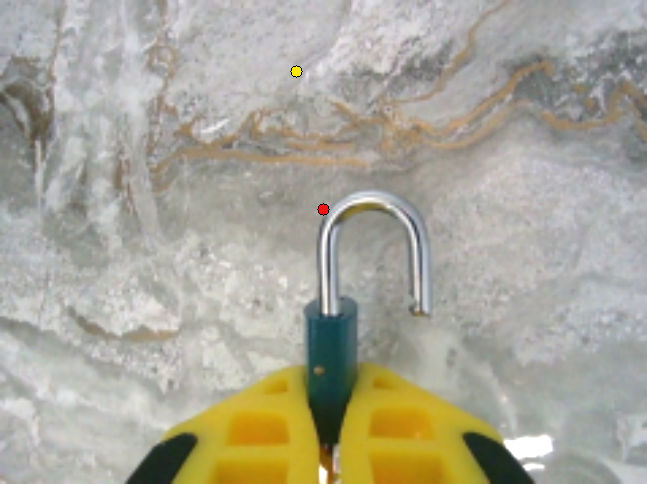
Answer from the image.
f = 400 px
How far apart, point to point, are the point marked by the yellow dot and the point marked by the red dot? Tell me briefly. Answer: Roughly 1.6 inches.
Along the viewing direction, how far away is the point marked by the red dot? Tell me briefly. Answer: It's about 4.4 inches away.
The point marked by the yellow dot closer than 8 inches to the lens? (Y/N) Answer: Y
